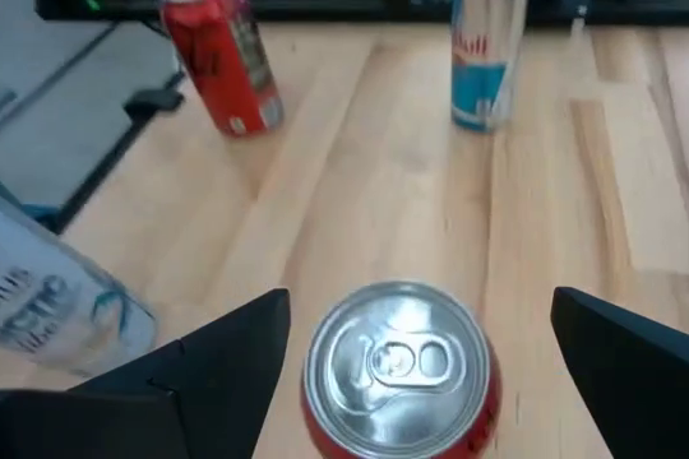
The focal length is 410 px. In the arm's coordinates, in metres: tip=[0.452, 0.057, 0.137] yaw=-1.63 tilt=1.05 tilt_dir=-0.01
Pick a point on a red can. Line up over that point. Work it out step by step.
Red can: at (209, 26)
Spot straight below the gripper: (428, 435)
Offset right in the image ~ -0.142 m
Offset up in the image ~ 0.245 m
Image right, in the arm's axes = (cos(yaw), sin(yaw)) = (cos(-1.63), sin(-1.63)) = (-0.059, -0.998)
Image up, in the arm's axes = (-sin(yaw), cos(yaw)) = (0.998, -0.059)
Move = offset right * image right + offset up * image up = -0.142 * (-0.059, -0.998) + 0.245 * (0.998, -0.059) = (0.253, 0.127) m
Target = tip + move = (0.452, 0.057) + (0.253, 0.127) = (0.705, 0.184) m
Distance to move = sqrt(0.253**2 + 0.127**2) = 0.283 m
Already lined up (within 0.02 m)? 0.283 >= 0.02, so no
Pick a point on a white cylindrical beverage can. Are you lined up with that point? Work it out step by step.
White cylindrical beverage can: at (63, 314)
Spot straight below the gripper: (428, 435)
Offset right in the image ~ -0.179 m
Offset up in the image ~ 0.040 m
Image right, in the arm's axes = (cos(yaw), sin(yaw)) = (cos(-1.63), sin(-1.63)) = (-0.059, -0.998)
Image up, in the arm's axes = (-sin(yaw), cos(yaw)) = (0.998, -0.059)
Move = offset right * image right + offset up * image up = -0.179 * (-0.059, -0.998) + 0.040 * (0.998, -0.059) = (0.050, 0.176) m
Target = tip + move = (0.452, 0.057) + (0.050, 0.176) = (0.502, 0.233) m
Distance to move = sqrt(0.050**2 + 0.176**2) = 0.183 m
Lined up (within 0.02 m)? 0.183 >= 0.02, so no
